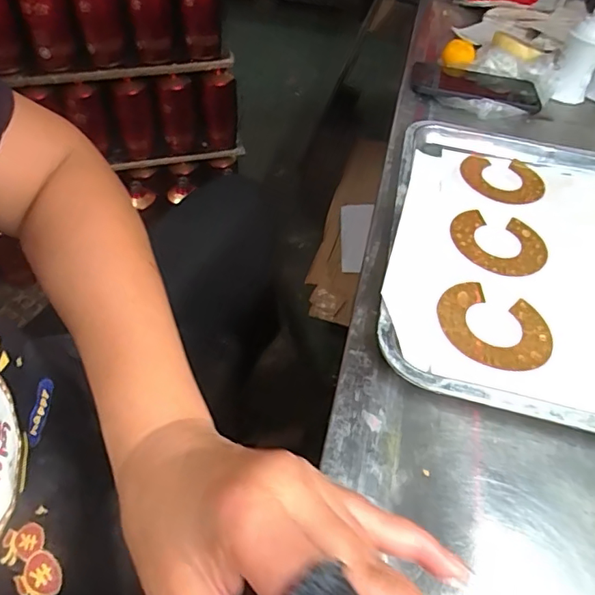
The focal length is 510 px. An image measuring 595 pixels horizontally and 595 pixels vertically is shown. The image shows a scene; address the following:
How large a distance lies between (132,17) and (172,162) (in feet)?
1.139

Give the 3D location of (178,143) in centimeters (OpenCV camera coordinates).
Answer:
(-28.8, -37.7, 118.3)

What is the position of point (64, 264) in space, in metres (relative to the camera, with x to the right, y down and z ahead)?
(-0.139, -0.022, 0.300)

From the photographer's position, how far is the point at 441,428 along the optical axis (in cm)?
34.2

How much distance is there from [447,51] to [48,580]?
28.28 inches

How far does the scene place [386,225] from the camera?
0.451m

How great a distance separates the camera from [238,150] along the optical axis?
120.9 cm

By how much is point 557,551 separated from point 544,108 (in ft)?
1.808

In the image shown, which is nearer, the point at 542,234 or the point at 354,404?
the point at 354,404

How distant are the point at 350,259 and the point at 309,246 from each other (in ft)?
0.719

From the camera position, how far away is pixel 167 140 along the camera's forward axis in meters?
1.172

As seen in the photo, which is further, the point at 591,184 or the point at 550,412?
the point at 591,184

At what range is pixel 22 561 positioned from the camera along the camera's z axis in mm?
256

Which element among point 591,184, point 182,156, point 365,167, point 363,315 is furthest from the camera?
point 365,167

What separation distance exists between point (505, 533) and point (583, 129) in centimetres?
54.8

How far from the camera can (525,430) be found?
1.144 feet

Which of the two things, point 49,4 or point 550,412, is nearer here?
point 550,412

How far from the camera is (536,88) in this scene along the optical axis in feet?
2.221

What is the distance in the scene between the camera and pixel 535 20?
81.4 centimetres

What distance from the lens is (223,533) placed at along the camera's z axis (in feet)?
0.624

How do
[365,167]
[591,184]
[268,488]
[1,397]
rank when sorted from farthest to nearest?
[365,167] → [591,184] → [1,397] → [268,488]

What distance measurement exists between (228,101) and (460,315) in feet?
3.029

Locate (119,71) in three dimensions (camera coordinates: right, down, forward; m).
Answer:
(-0.376, -0.481, 1.011)
